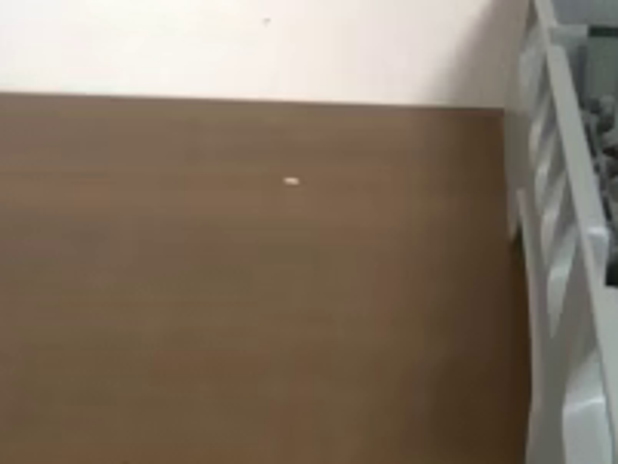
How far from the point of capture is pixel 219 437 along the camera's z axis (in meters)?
0.365

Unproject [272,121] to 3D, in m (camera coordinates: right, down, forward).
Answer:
(-0.019, -0.066, 0.600)

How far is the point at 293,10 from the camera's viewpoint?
23.50 inches

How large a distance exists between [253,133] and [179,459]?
0.881 feet

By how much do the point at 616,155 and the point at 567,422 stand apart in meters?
0.307

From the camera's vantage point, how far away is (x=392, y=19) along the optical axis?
59.2 centimetres

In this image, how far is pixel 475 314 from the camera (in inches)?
16.66

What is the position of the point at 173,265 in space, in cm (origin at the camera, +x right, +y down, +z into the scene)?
(-5.9, 1.5, 46.7)

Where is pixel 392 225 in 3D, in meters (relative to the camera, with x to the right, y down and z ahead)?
(0.043, -0.003, 0.491)

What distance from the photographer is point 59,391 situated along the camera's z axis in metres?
0.392

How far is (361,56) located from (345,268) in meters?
0.192

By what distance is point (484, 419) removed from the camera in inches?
14.41

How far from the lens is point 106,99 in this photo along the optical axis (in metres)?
0.632

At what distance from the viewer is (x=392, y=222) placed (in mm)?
494

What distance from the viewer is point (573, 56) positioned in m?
0.520

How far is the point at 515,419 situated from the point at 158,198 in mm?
236
